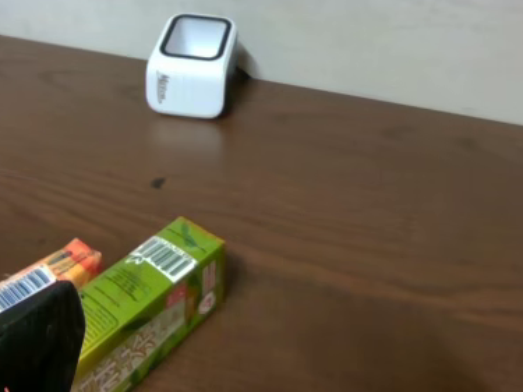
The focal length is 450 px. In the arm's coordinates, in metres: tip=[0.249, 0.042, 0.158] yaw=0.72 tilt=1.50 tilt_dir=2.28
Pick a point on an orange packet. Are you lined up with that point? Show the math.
Orange packet: at (71, 264)
Where the gripper would land if lowered vertically: below the picture
Error right in the picture ≈ -0.115 m
Error up in the picture ≈ 0.114 m
Picture right, in the arm's axes = (cos(yaw), sin(yaw)) = (cos(0.72), sin(0.72)) = (0.752, 0.659)
Picture up, in the arm's axes = (-sin(yaw), cos(yaw)) = (-0.659, 0.752)
Move = error right × picture right + error up × picture up = -0.115 × (0.752, 0.659) + 0.114 × (-0.659, 0.752) = (-0.162, 0.010) m
New position = tip + move = (0.249, 0.042) + (-0.162, 0.010) = (0.087, 0.052) m
Length of the move = √((-0.162)² + 0.010²) = 0.162 m
Lined up (within 0.02 m)? 0.162 ≥ 0.02, so no
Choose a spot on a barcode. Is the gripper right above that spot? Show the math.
Barcode: at (6, 293)
Where the gripper would land if lowered vertically: below the picture
Error right in the picture ≈ -0.136 m
Error up in the picture ≈ 0.090 m
Picture right, in the arm's axes = (cos(yaw), sin(yaw)) = (cos(0.72), sin(0.72)) = (0.752, 0.659)
Picture up, in the arm's axes = (-sin(yaw), cos(yaw)) = (-0.659, 0.752)
Move = error right × picture right + error up × picture up = -0.136 × (0.752, 0.659) + 0.090 × (-0.659, 0.752) = (-0.162, -0.022) m
New position = tip + move = (0.249, 0.042) + (-0.162, -0.022) = (0.087, 0.020) m
Length of the move = √((-0.162)² + (-0.022)²) = 0.163 m
Lined up (within 0.02 m)? 0.163 ≥ 0.02, so no
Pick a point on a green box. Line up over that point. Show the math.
Green box: at (152, 297)
Where the gripper would land if lowered vertically: below the picture
Error right in the picture ≈ -0.066 m
Error up in the picture ≈ 0.096 m
Picture right, in the arm's axes = (cos(yaw), sin(yaw)) = (cos(0.72), sin(0.72)) = (0.752, 0.659)
Picture up, in the arm's axes = (-sin(yaw), cos(yaw)) = (-0.659, 0.752)
Move = error right × picture right + error up × picture up = -0.066 × (0.752, 0.659) + 0.096 × (-0.659, 0.752) = (-0.113, 0.029) m
New position = tip + move = (0.249, 0.042) + (-0.113, 0.029) = (0.136, 0.071) m
Length of the move = √((-0.113)² + 0.029²) = 0.117 m
Already lined up (within 0.02 m)? 0.117 ≥ 0.02, so no
